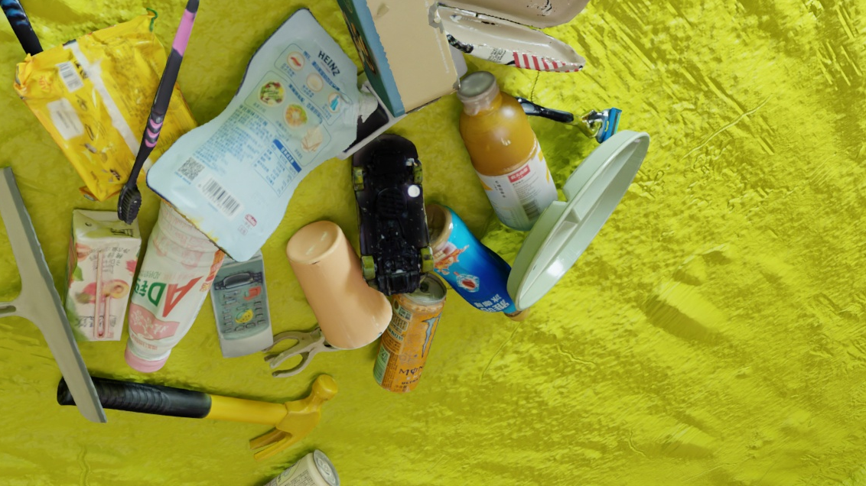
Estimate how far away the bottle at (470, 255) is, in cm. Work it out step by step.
Opposite edges: (425, 211), (528, 312)
Physical size ≈ 16.2 cm
Size in the image = sqrt((528 - 425)^2 + (312 - 211)^2) = 144 px
Focal length ≈ 700 px
Depth = focal length * physical size / size in the image = 700 * 16.2 / 144 = 78.8 cm
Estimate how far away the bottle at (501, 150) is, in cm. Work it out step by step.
Opposite edges: (465, 75), (533, 224)
Physical size ≈ 16.3 cm
Size in the image = sqrt((533 - 465)^2 + (224 - 75)^2) = 164 px
Depth = focal length * physical size / size in the image = 700 * 16.3 / 164 = 69.6 cm
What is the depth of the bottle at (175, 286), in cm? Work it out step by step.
Opposite edges: (193, 225), (143, 372)
Physical size ≈ 14.1 cm
Size in the image = sqrt((193 - 143)^2 + (372 - 225)^2) = 155 px
Depth = focal length * physical size / size in the image = 700 * 14.1 / 155 = 63.7 cm
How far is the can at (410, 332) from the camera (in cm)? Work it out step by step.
Opposite edges: (429, 273), (390, 391)
Physical size ≈ 14.3 cm
Size in the image = sqrt((429 - 390)^2 + (391 - 273)^2) = 124 px
Depth = focal length * physical size / size in the image = 700 * 14.3 / 124 = 80.7 cm
